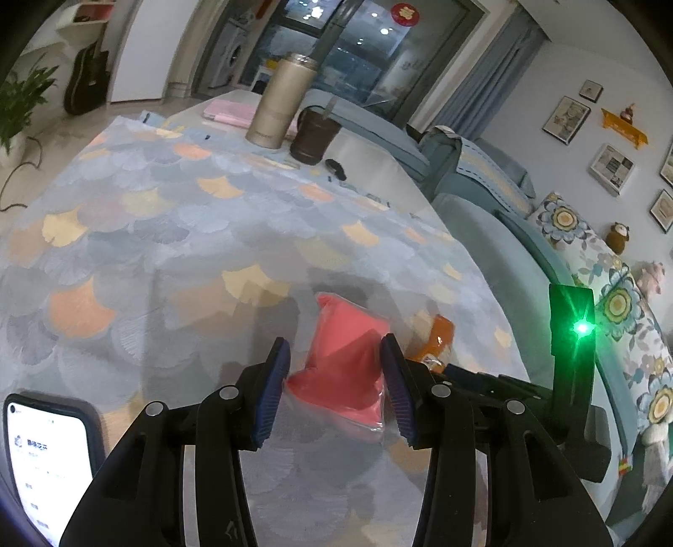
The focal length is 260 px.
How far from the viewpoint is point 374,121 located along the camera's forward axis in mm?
1298

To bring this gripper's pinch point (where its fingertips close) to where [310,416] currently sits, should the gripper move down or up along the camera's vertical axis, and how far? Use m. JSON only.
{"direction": "down", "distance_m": 0.053}

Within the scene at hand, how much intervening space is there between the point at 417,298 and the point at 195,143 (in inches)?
14.88

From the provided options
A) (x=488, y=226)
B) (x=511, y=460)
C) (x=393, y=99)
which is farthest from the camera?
(x=393, y=99)

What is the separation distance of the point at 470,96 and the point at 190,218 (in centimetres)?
253.0

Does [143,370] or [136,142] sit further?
[136,142]

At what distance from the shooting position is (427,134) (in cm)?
126.2

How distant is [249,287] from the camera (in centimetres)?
19.6

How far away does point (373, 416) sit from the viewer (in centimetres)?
10.6

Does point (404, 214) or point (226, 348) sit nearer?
point (226, 348)

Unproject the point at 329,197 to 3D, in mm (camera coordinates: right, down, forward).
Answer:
(-11, -121, 371)

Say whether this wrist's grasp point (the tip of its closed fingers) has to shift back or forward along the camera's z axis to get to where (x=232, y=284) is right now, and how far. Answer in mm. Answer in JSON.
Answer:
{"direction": "forward", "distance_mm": 59}

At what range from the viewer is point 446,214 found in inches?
40.47

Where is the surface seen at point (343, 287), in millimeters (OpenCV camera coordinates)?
(7, 8, 252)

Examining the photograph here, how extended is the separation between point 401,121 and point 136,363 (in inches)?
100.53

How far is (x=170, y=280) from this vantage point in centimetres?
16.1

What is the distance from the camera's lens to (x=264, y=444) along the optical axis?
4.85 inches

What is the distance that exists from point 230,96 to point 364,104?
1.88m

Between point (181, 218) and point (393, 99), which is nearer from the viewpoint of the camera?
point (181, 218)

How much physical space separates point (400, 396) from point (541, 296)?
845mm

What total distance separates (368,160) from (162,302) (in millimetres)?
670

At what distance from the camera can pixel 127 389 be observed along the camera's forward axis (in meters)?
0.10

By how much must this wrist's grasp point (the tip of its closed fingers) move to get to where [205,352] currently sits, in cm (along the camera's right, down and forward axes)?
(-8.2, 1.1, 1.3)

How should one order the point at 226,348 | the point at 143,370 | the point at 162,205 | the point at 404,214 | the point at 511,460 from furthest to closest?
the point at 404,214 > the point at 162,205 > the point at 226,348 > the point at 143,370 > the point at 511,460

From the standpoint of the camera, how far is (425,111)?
73.36 inches

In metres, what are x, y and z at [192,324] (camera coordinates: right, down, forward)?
(-0.095, 0.030, 0.151)

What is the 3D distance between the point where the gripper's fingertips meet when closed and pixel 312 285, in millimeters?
108
